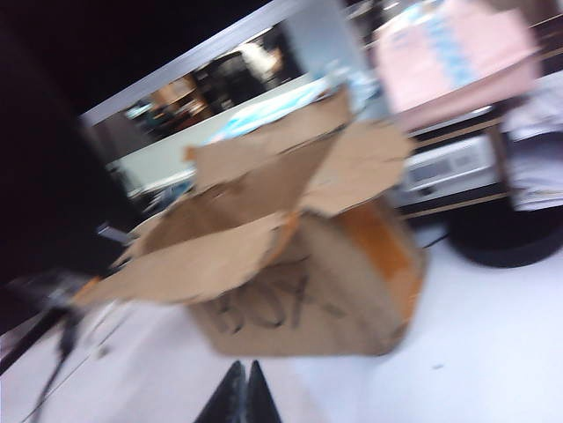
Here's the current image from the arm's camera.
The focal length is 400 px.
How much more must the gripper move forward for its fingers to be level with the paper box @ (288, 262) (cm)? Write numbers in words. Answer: sixteen centimetres
